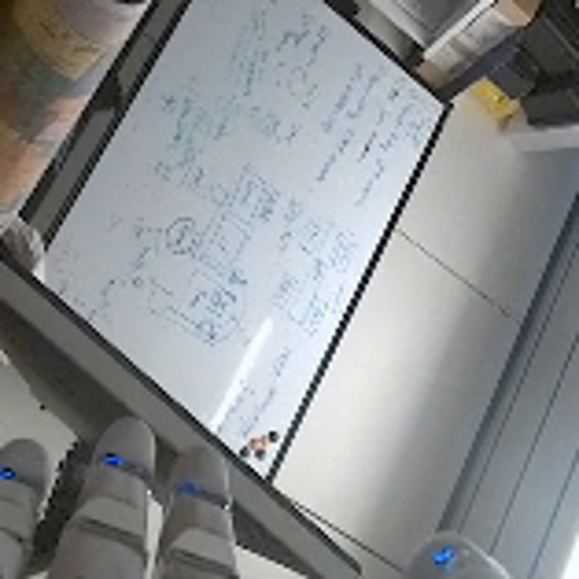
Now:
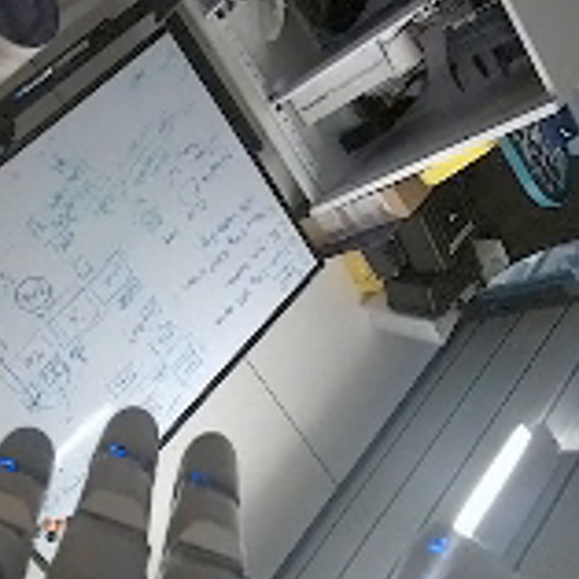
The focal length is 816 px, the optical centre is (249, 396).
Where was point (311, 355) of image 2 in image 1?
[461, 203]
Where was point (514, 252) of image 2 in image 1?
out of view
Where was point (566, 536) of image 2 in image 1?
out of view
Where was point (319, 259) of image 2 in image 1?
[445, 102]
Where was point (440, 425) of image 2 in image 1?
out of view
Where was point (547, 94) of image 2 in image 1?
out of view
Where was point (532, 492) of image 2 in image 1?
out of view
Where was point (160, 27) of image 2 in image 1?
out of view
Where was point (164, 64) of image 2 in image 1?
out of view
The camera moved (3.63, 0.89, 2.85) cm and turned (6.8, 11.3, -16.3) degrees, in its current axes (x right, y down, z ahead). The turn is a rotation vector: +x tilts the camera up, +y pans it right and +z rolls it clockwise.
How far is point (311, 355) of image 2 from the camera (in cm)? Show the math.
Match in image 1: (461, 203)
Lens distortion: small, but non-square pixels can throw off triangulation
Estimated depth ≈ 264.8 cm
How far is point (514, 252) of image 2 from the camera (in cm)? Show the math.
Match in image 1: out of view, so can't triangulate
Estimated depth ≈ 261.2 cm
